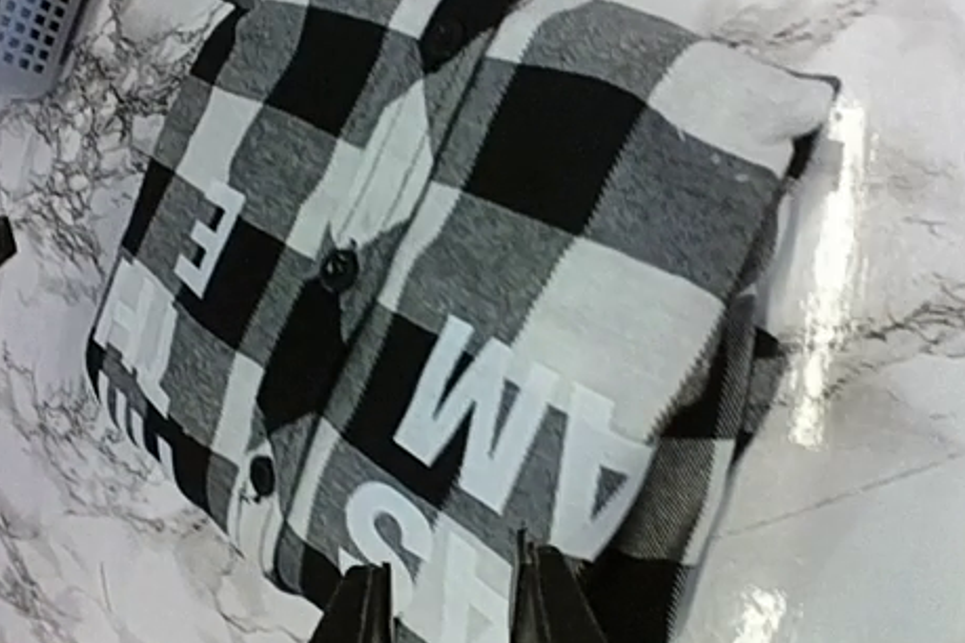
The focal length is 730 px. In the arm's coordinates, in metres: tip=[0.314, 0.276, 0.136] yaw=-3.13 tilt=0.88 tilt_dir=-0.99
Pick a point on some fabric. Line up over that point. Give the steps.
Fabric: pixel (448, 238)
Going straight down, the gripper lands at: (586, 529)
Offset right in the picture: about -0.035 m
Offset up in the picture: about 0.070 m
Picture right, in the arm's axes = (cos(yaw), sin(yaw)) = (cos(-3.13), sin(-3.13)) = (-1.000, -0.012)
Picture up, in the arm's axes = (-sin(yaw), cos(yaw)) = (0.012, -1.000)
Move = offset right * picture right + offset up * picture up = -0.035 * (-1.000, -0.012) + 0.070 * (0.012, -1.000) = (0.036, -0.070) m
New position = tip + move = (0.314, 0.276) + (0.036, -0.070) = (0.350, 0.206) m
Distance to move = sqrt(0.036^2 + (-0.070)^2) = 0.079 m
Lined up before moving (within 0.02 m)? 0.079 >= 0.02, so no
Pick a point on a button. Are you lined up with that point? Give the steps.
Button: pixel (341, 270)
Going straight down, the gripper lands at: (586, 529)
Offset right in the picture: about -0.070 m
Offset up in the picture: about 0.067 m
Picture right, in the arm's axes = (cos(yaw), sin(yaw)) = (cos(-3.13), sin(-3.13)) = (-1.000, -0.012)
Picture up, in the arm's axes = (-sin(yaw), cos(yaw)) = (0.012, -1.000)
Move = offset right * picture right + offset up * picture up = -0.070 * (-1.000, -0.012) + 0.067 * (0.012, -1.000) = (0.071, -0.066) m
New position = tip + move = (0.314, 0.276) + (0.071, -0.066) = (0.385, 0.210) m
Distance to move = sqrt(0.071^2 + (-0.066)^2) = 0.097 m
Lined up (within 0.02 m)? 0.097 >= 0.02, so no
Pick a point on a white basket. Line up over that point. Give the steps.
White basket: pixel (1, 45)
Going straight down, the gripper lands at: (586, 529)
Offset right in the picture: about -0.366 m
Offset up in the picture: about 0.245 m
Picture right, in the arm's axes = (cos(yaw), sin(yaw)) = (cos(-3.13), sin(-3.13)) = (-1.000, -0.012)
Picture up, in the arm's axes = (-sin(yaw), cos(yaw)) = (0.012, -1.000)
Move = offset right * picture right + offset up * picture up = -0.366 * (-1.000, -0.012) + 0.245 * (0.012, -1.000) = (0.369, -0.241) m
New position = tip + move = (0.314, 0.276) + (0.369, -0.241) = (0.683, 0.035) m
Distance to move = sqrt(0.369^2 + (-0.241)^2) = 0.441 m
Lined up before moving (within 0.02 m)? 0.441 >= 0.02, so no
